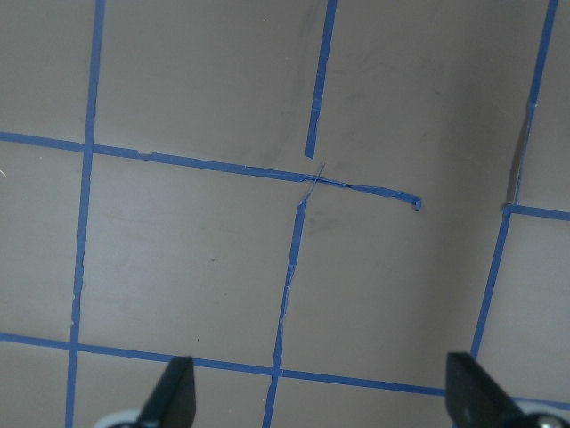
1. The spot at (169, 249) from the spot at (1, 225), distance? (Unit: cm)
~19.3 centimetres
2. Let me check the distance from the spot at (501, 118) to the spot at (484, 154). (Unit: cm)
~4.3 centimetres
3. Distance, the spot at (541, 194) to the spot at (359, 171)? (Unit: cm)
~21.3 centimetres
4. Along the viewing direction, how far away is the spot at (541, 194)? (Unit: cm)
~47.4 centimetres
5. How far is the spot at (501, 118) from where the picture was taken? (Unit: cm)
~45.8 centimetres
6. How far into the scene is the spot at (169, 249), counting from the camera? (Unit: cm)
~47.7 centimetres
